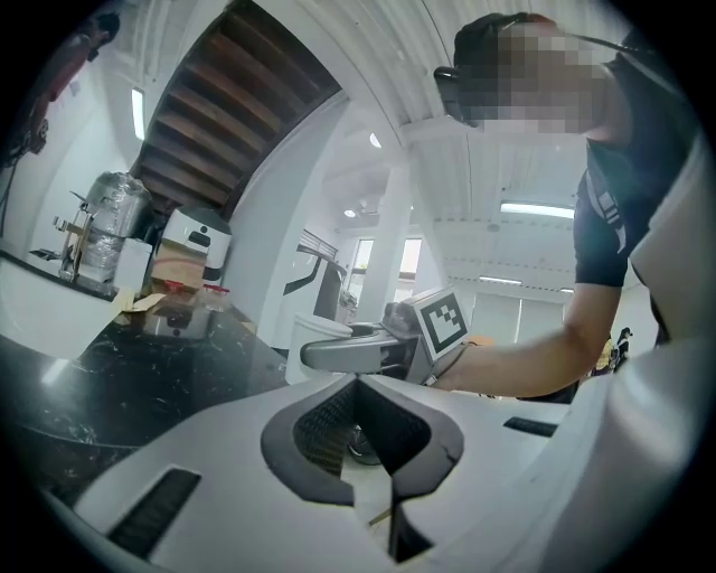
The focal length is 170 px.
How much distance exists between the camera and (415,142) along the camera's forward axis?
153.3 centimetres

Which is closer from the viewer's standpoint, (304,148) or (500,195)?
(304,148)

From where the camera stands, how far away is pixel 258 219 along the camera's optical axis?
3.725 feet

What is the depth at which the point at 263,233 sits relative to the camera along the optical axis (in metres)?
1.00

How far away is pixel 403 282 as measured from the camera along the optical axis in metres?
6.53

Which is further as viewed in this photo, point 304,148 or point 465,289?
point 465,289

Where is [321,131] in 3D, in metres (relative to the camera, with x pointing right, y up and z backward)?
(-0.290, 1.239, -1.042)

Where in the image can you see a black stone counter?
(111, 369)

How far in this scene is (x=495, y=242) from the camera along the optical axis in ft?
9.39

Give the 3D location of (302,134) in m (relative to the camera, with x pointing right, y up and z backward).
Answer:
(-0.552, 1.521, -1.297)

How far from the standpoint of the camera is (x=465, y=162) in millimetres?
1547

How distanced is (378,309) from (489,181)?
2193 mm

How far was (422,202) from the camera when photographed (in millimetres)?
2197

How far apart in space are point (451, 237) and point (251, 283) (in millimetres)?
3693

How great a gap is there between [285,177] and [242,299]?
3.087 ft

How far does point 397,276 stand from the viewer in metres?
1.53

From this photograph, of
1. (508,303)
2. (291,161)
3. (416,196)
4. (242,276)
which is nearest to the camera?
(242,276)

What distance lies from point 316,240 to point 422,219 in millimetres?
5769
